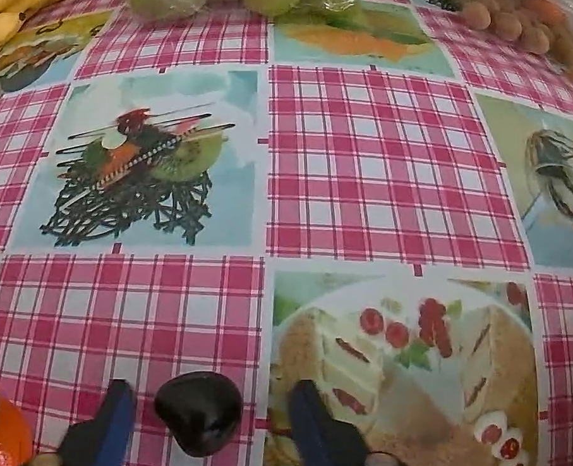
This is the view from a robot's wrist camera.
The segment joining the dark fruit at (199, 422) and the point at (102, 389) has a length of 4.6 cm.
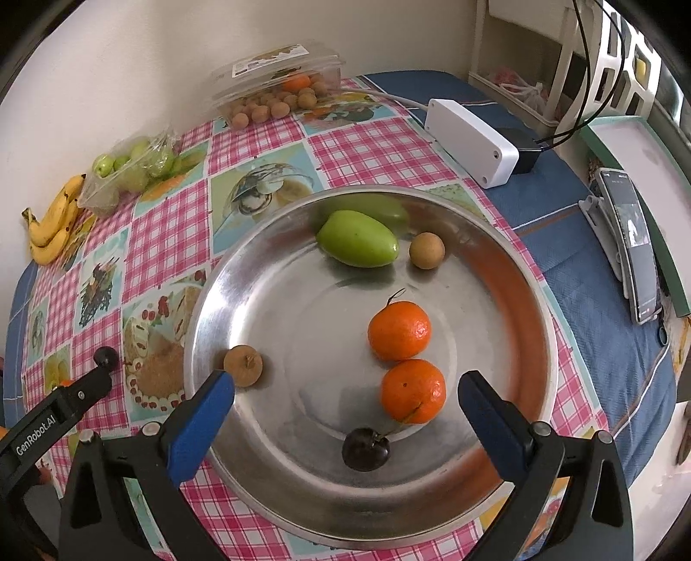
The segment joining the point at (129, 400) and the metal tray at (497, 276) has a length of 31.3 cm.
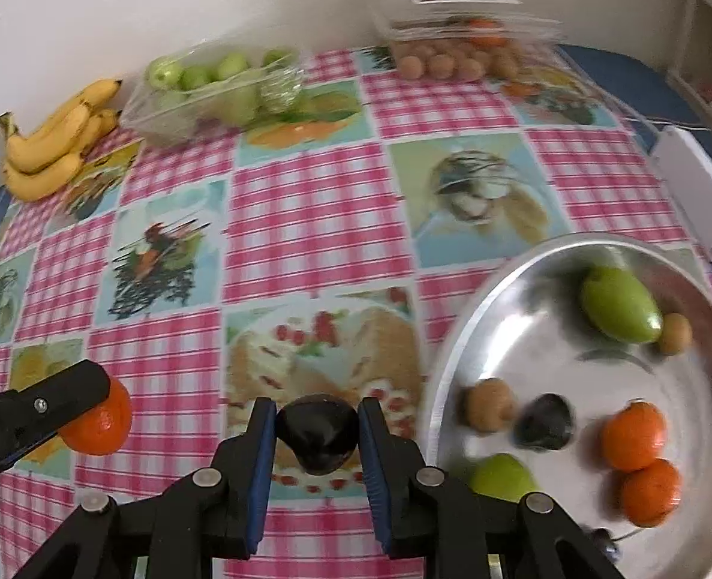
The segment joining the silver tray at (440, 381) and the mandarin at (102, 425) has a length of 14.4 cm.
